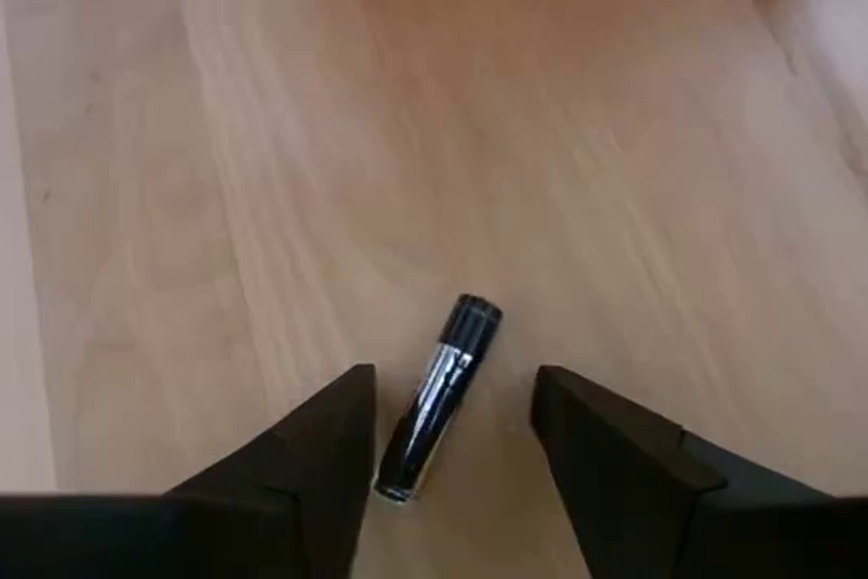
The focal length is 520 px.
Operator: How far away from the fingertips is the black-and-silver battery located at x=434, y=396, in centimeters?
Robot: Approximately 1.2 cm
